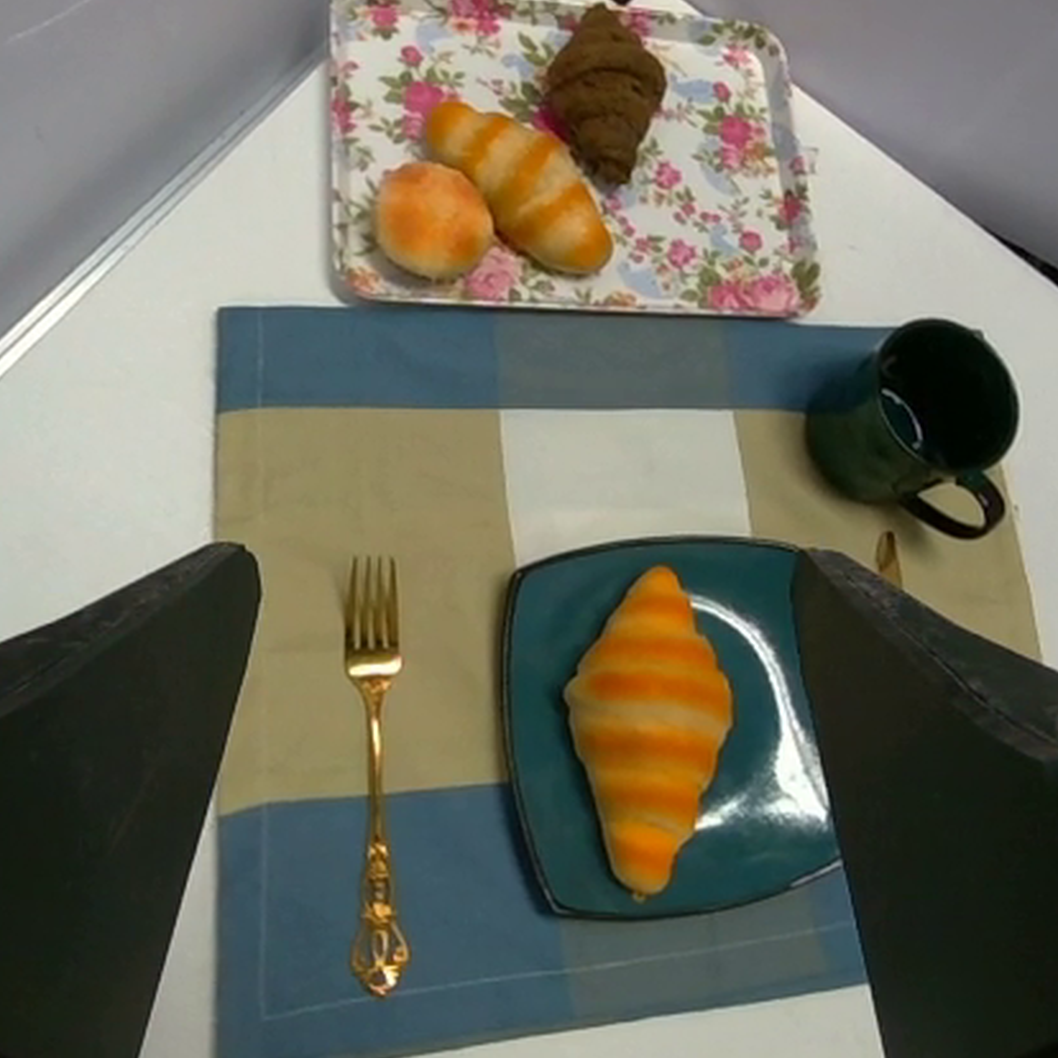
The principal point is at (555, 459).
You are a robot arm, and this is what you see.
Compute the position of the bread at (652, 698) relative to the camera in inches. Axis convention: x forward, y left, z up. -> (18.6, -1.8, -4.4)
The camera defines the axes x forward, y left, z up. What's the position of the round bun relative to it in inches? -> (21.2, 2.5, 4.8)
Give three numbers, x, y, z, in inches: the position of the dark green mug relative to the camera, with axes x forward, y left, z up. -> (23.7, -8.7, 1.1)
